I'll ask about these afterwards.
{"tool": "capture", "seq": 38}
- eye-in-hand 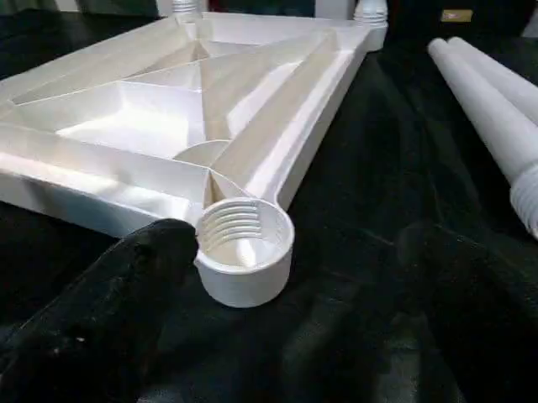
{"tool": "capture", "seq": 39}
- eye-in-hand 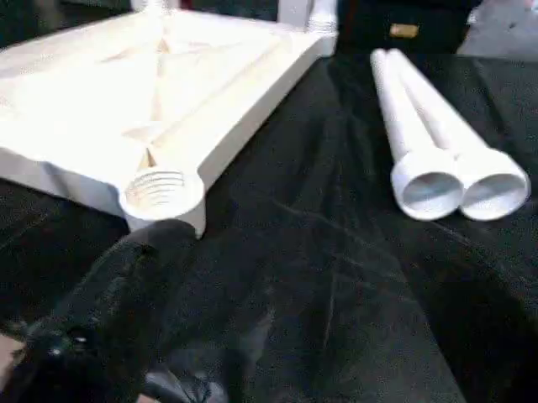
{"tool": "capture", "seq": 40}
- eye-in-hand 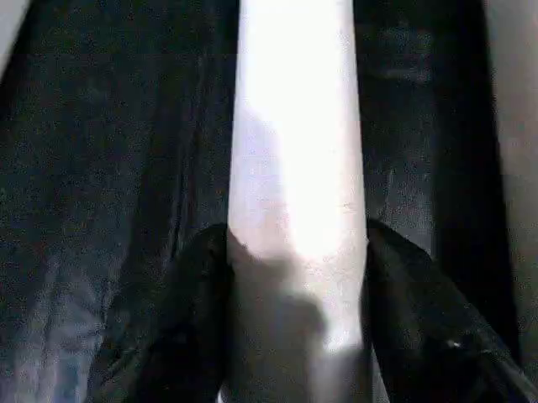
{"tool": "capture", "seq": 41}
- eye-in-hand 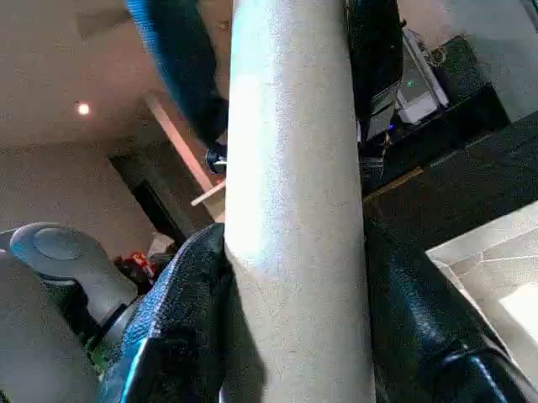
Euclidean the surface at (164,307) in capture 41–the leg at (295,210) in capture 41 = 1.5 in
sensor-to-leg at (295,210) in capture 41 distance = 3.3 in
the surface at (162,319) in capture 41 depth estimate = 2.5 in
